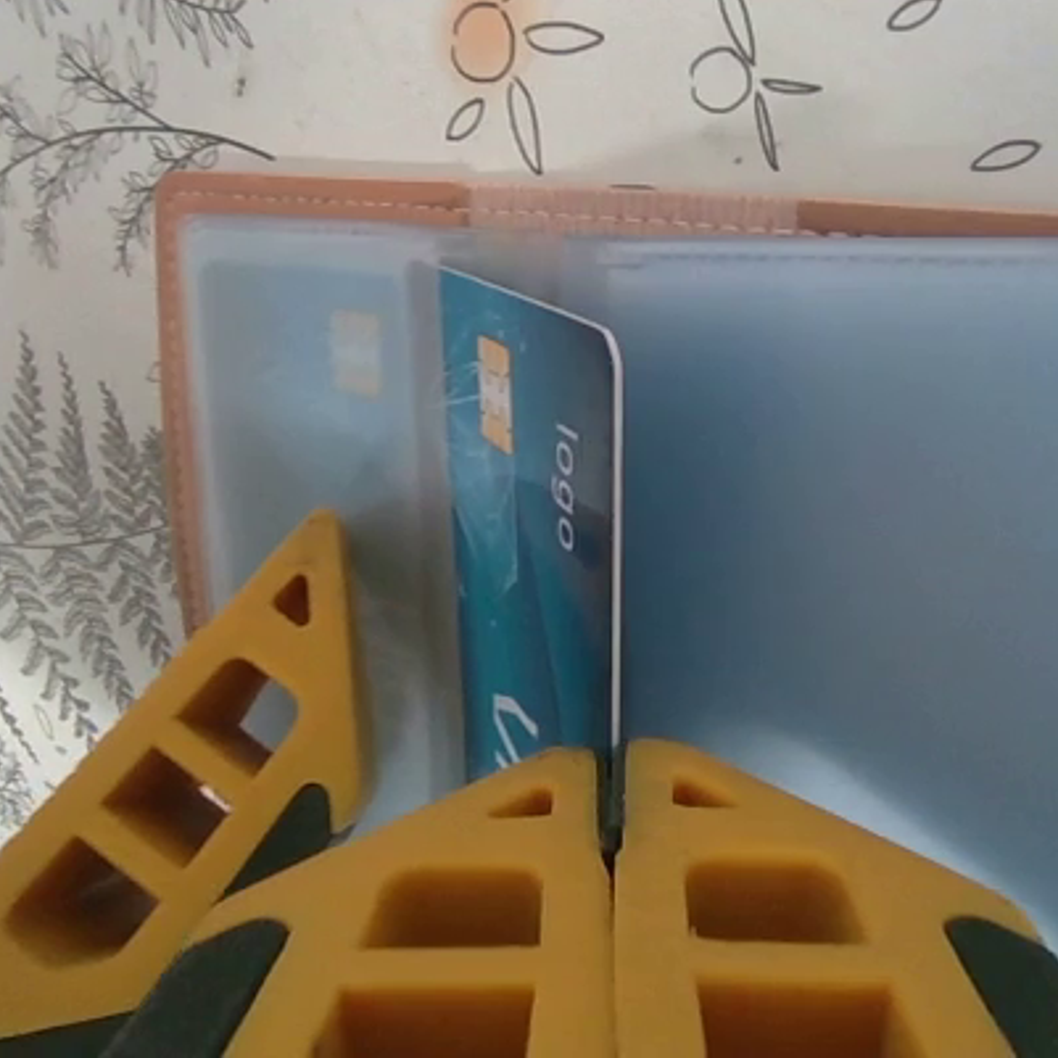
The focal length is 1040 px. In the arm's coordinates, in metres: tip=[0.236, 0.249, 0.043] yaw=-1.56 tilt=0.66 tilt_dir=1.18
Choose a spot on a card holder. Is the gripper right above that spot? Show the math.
Card holder: at (922, 584)
Going straight down, the gripper lands at: (737, 700)
Error right in the picture ≈ 0.020 m
Error up in the picture ≈ 0.018 m
Picture right, in the arm's axes = (cos(yaw), sin(yaw)) = (cos(-1.56), sin(-1.56)) = (0.011, -1.000)
Picture up, in the arm's axes = (-sin(yaw), cos(yaw)) = (1.000, 0.011)
Move = error right × picture right + error up × picture up = 0.020 × (0.011, -1.000) + 0.018 × (1.000, 0.011) = (0.018, -0.020) m
Target = tip + move = (0.236, 0.249) + (0.018, -0.020) = (0.254, 0.229) m
Distance to move = √(0.018² + (-0.020)²) = 0.027 m
Lined up (within 0.02 m)? 0.027 ≥ 0.02, so no
